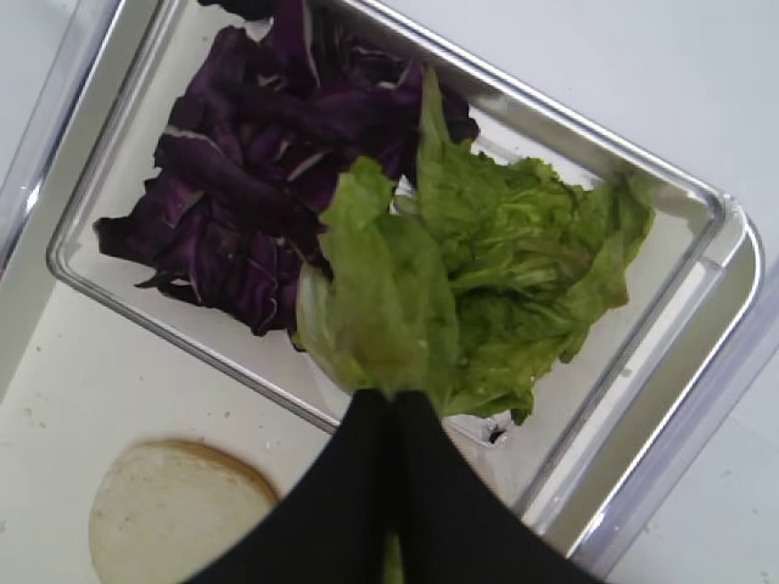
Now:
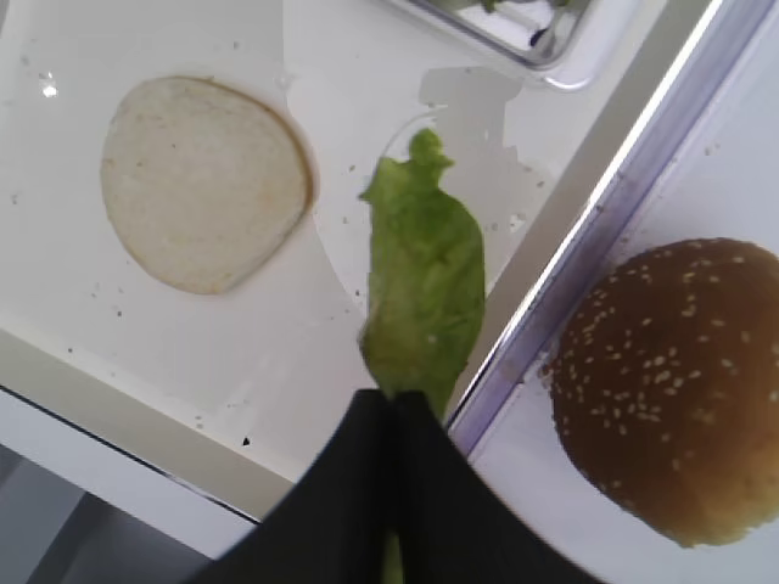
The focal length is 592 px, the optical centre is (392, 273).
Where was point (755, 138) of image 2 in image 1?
[688, 528]
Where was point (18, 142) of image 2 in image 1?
[13, 478]
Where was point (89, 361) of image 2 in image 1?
out of view
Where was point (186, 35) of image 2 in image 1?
[183, 403]
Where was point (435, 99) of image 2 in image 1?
hidden
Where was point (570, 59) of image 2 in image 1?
[524, 452]
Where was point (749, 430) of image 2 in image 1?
out of view
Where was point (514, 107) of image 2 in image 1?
hidden
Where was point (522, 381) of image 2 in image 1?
out of view
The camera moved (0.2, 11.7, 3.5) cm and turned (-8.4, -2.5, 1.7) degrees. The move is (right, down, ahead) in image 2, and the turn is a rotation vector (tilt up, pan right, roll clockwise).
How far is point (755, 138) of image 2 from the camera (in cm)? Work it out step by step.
Same point in image 1: (688, 528)
Lens distortion: small
Without the rotation = (688, 528) rotated by (8.4, 2.5, -1.7) degrees = (711, 426)
Parallax in y = 426 - 138 = 288 px
Pixels from centre = 426 - 273 = 153 px
Depth = (focal length * move down - pixels from centre * move ahead) / parallax = (592 * 11.7 - 153 * 3.5) / 288 = (6926.4 - 535.5) / 288 = 6390.9 / 288 = 22.2 cm
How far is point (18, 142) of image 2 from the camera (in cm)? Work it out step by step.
Same point in image 1: (13, 478)
Lens distortion: small
Without the rotation = (13, 478) rotated by (8.4, 2.5, -1.7) degrees = (67, 391)
Parallax in y = 391 - 142 = 249 px
Pixels from centre = 391 - 273 = 118 px
Depth = (focal length * move down - pixels from centre * move ahead) / parallax = (592 * 11.7 - 118 * 3.5) / 249 = (6926.4 - 413) / 249 = 6513.4 / 249 = 26.2 cm
